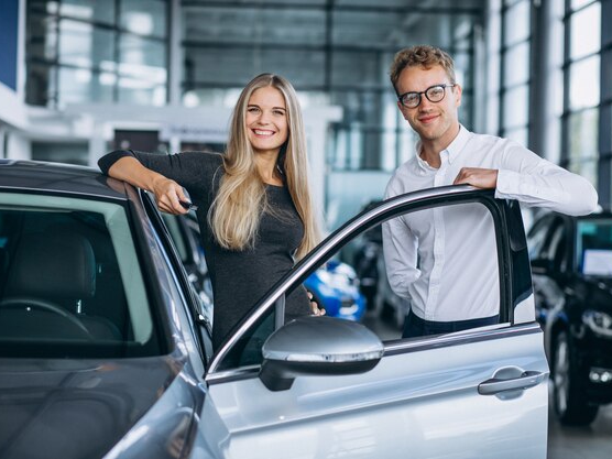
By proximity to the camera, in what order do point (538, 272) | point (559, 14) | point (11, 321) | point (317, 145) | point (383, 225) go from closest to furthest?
point (11, 321) < point (383, 225) < point (538, 272) < point (317, 145) < point (559, 14)

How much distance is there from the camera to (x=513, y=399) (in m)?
2.52

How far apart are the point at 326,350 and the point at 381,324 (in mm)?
11890

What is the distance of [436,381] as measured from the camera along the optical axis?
8.13 feet

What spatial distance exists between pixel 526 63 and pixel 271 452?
2484cm

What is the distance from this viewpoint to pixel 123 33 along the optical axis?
26.1 meters

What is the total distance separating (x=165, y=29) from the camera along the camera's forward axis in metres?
27.1

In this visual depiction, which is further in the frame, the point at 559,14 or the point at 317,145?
the point at 559,14

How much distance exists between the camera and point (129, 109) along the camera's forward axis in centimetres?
1910

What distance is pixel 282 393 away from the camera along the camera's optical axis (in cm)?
231

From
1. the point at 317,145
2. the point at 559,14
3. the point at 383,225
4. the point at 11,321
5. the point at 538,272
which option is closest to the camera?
the point at 11,321

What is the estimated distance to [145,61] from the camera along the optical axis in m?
26.7

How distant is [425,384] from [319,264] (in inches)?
15.3

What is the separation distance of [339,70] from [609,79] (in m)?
9.24

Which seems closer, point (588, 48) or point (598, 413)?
point (598, 413)

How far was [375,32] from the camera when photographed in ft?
91.6

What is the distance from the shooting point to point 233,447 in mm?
2185

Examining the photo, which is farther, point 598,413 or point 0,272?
point 598,413

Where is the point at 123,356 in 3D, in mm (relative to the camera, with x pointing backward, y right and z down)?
(-2316, -405, 282)

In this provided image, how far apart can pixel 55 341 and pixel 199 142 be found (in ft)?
54.0

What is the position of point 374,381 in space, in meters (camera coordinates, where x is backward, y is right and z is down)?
(-2.42, 0.16, 0.35)

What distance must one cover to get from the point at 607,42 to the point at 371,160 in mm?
8674

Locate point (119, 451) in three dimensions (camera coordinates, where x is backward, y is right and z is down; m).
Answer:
(-1.88, -0.34, 0.40)
